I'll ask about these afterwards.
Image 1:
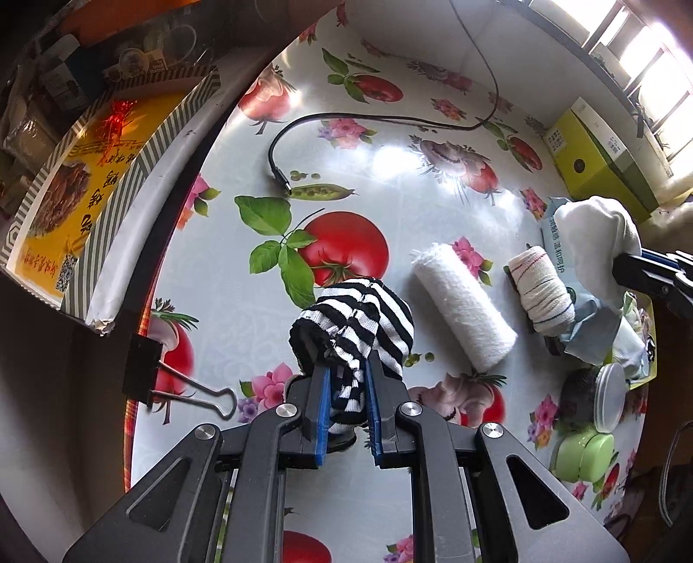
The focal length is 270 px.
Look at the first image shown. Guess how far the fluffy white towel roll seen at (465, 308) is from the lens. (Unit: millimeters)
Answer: around 175mm
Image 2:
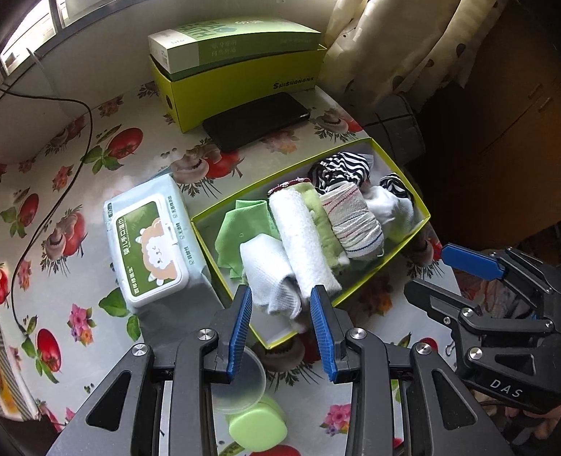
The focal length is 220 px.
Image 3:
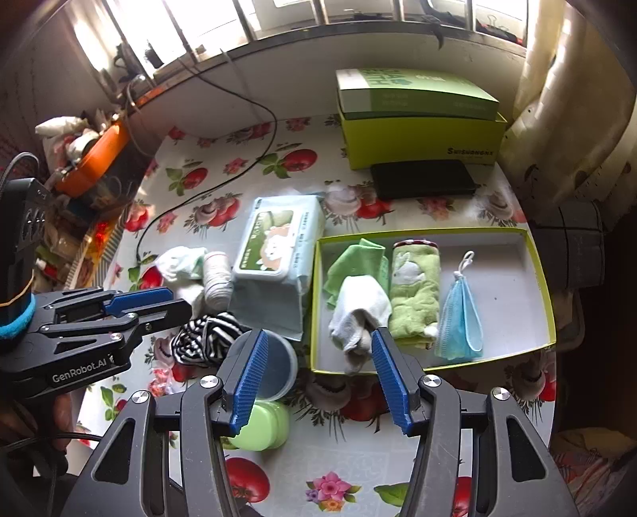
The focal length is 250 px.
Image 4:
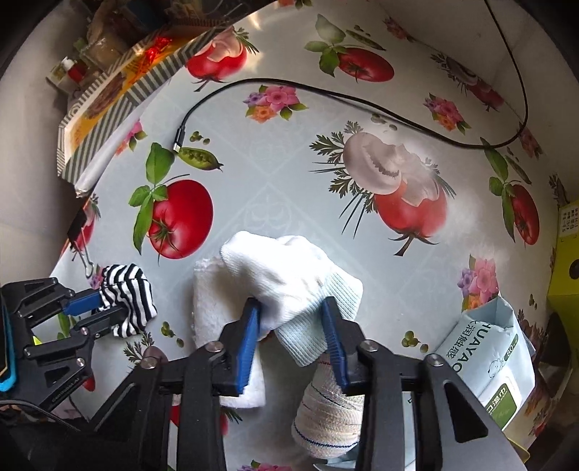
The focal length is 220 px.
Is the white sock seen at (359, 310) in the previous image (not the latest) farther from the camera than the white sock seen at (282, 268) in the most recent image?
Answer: yes
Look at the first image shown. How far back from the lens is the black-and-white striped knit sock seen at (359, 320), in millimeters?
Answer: around 114mm
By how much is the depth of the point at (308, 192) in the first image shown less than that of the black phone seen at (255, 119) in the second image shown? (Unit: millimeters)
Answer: 104mm
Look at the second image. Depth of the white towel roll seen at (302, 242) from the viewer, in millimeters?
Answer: around 184mm
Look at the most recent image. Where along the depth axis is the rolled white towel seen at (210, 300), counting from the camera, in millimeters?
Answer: around 127mm
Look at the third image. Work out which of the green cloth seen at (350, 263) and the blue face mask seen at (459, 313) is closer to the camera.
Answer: the blue face mask
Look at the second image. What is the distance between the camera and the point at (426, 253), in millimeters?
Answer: around 289mm
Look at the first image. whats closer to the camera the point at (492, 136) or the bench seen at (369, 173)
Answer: the bench seen at (369, 173)
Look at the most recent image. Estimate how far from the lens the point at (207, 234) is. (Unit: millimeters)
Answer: around 161mm
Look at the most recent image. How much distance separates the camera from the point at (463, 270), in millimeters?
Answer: around 136mm
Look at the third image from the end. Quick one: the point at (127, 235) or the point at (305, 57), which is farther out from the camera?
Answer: the point at (305, 57)
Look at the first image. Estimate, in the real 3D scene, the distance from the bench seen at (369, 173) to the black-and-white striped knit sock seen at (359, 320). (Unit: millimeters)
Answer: around 162mm
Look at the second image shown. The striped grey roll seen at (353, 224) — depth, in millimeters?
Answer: around 206mm
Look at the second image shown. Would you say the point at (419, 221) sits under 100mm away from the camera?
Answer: no
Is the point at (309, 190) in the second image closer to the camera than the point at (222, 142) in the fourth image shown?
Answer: no
